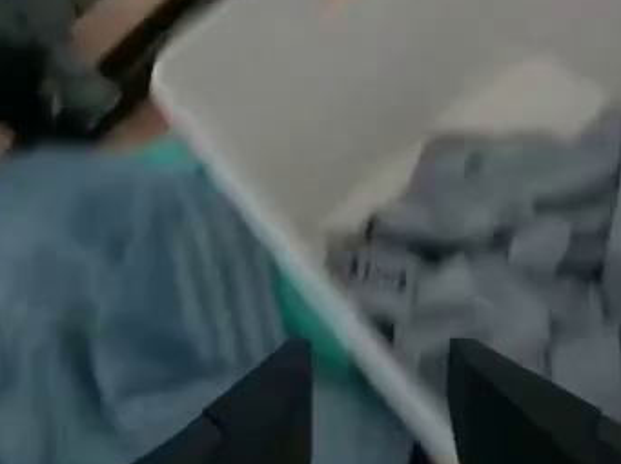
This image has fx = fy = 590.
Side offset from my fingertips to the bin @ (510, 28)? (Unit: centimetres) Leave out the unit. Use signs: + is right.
+13.8
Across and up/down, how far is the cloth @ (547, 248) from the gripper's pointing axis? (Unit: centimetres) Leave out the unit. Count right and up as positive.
+12.1, -5.8
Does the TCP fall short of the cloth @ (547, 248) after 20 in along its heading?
no
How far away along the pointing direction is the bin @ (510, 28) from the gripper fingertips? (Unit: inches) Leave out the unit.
16.1
